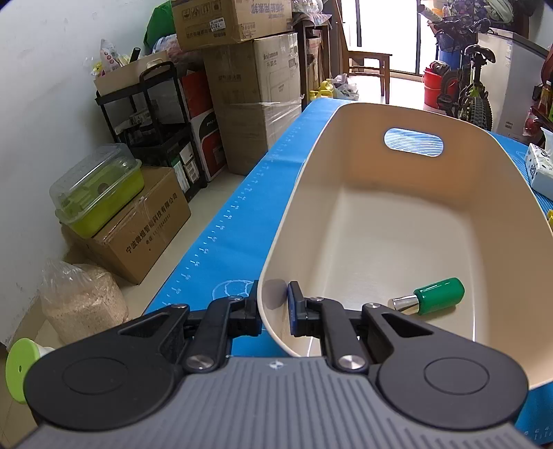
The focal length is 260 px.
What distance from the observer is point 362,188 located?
1.074 feet

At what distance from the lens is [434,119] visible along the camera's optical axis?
0.250m

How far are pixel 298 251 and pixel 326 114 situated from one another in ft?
1.525

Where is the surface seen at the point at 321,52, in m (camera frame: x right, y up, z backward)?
(0.304, 1.214, -1.494)

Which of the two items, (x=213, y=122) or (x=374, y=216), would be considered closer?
(x=374, y=216)

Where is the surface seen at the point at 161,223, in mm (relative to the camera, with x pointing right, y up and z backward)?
(-421, 8, -867)

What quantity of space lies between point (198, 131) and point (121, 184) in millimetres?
435

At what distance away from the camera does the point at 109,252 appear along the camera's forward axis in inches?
26.98

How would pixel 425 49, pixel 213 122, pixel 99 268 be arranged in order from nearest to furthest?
pixel 99 268 < pixel 213 122 < pixel 425 49

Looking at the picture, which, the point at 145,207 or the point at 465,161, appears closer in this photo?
the point at 465,161

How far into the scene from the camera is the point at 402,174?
307 mm

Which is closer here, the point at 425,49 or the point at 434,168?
the point at 434,168

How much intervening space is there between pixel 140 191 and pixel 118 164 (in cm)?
12.5

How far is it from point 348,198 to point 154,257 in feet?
2.531

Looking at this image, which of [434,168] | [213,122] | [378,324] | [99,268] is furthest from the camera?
[213,122]

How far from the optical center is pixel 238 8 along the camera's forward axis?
22.87 inches

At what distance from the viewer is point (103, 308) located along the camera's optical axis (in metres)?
0.604

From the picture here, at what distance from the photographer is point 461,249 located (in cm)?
24.2

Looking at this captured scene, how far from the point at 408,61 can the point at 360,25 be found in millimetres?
704

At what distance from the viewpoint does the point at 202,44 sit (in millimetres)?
693

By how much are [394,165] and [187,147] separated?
0.918 meters

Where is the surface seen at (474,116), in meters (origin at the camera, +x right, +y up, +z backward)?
(0.562, 0.313, -0.528)

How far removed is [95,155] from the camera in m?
0.718
